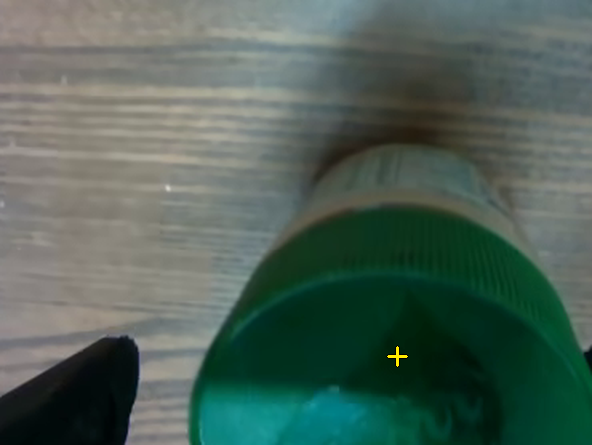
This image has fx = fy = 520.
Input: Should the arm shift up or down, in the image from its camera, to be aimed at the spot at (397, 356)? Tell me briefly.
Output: Up from the camera's view.
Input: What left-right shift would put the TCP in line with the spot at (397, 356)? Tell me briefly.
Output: 0.2 inches right, roughly.
